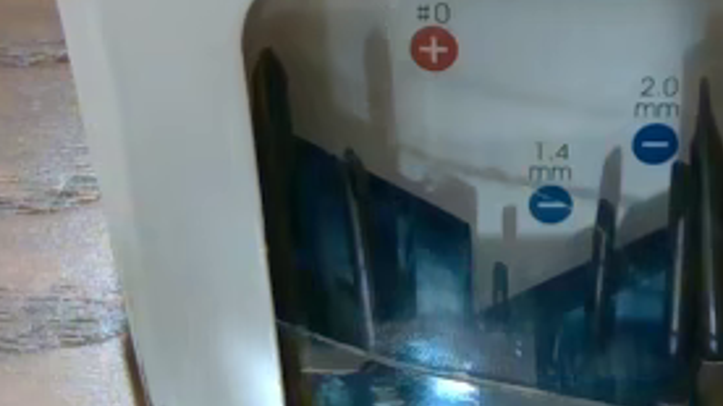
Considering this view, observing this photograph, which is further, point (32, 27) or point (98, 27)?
point (32, 27)

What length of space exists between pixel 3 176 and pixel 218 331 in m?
0.037

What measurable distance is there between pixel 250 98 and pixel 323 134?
1.7 cm

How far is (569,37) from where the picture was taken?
71 millimetres

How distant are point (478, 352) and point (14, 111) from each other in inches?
2.08

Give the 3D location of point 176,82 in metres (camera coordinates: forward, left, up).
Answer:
(0.063, 0.013, 0.009)

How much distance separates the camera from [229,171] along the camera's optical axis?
0.066m

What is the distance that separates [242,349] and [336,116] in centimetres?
2.2

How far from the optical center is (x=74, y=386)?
109 mm

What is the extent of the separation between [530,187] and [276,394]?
0.029 meters

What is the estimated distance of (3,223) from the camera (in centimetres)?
10.0

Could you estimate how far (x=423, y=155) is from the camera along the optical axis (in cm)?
7.9

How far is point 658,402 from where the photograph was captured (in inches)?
2.91

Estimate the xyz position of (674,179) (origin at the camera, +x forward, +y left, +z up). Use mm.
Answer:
(74, -29, 2)

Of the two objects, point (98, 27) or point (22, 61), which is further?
point (22, 61)

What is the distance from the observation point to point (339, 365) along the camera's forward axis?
75mm

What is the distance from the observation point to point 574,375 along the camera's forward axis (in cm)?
7.6

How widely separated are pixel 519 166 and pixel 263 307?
26 mm

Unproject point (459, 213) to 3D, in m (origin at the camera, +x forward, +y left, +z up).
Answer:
(0.081, -0.010, -0.001)

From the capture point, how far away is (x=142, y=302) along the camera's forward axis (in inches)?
2.89

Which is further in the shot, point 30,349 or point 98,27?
point 30,349
